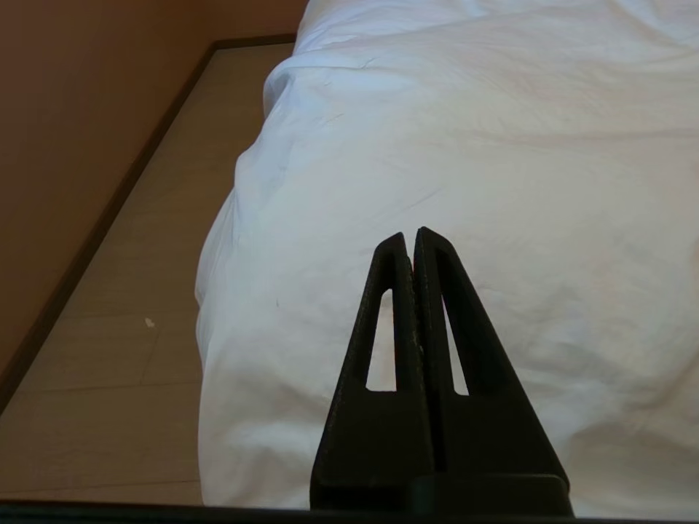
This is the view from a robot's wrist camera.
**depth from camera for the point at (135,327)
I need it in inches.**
42.9 in

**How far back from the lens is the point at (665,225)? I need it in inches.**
10.8 in

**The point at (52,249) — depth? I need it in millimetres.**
1195 mm

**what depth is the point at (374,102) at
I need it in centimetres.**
42.5 cm

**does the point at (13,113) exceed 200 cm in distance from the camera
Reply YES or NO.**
NO

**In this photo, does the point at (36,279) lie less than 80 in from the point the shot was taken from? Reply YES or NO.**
YES

